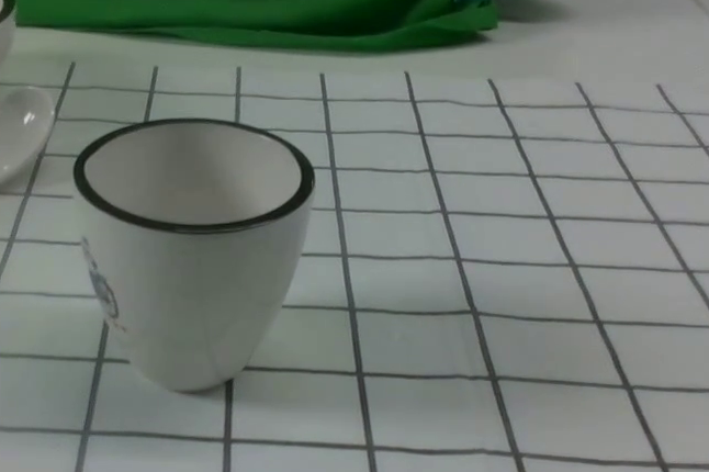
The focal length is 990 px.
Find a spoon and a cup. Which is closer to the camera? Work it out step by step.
Spoon: at (6, 138), depth ≈ 46.3 cm
Cup: at (197, 186), depth ≈ 34.9 cm
Comparison: 34.9 < 46.3
Closer: cup
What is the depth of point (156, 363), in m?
0.34
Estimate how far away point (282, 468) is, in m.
0.32
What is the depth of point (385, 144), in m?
0.50
